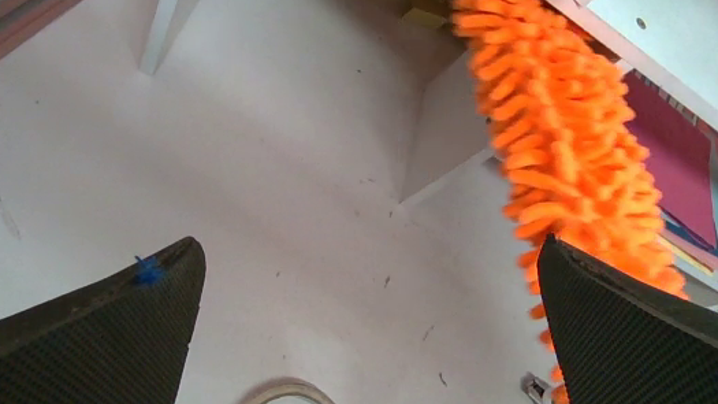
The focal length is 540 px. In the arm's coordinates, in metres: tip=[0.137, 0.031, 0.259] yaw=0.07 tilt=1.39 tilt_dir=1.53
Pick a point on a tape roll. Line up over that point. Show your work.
Tape roll: at (271, 390)
Going straight down, the gripper lands at: (169, 372)
Gap right in the image ≈ 0.068 m
Gap up in the image ≈ -0.007 m
Image right, in the arm's axes = (cos(yaw), sin(yaw)) = (cos(0.07), sin(0.07)) = (0.998, 0.070)
Image up, in the arm's axes = (-sin(yaw), cos(yaw)) = (-0.070, 0.998)
Move = gap right × image right + gap up × image up = 0.068 × (0.998, 0.070) + (-0.007) × (-0.070, 0.998) = (0.068, -0.002) m
Goal = tip + move = (0.137, 0.031) + (0.068, -0.002) = (0.205, 0.029) m
Length of the move = √(0.068² + (-0.002)²) = 0.068 m
Lined up already (within 0.02 m)? 0.068 ≥ 0.02, so no
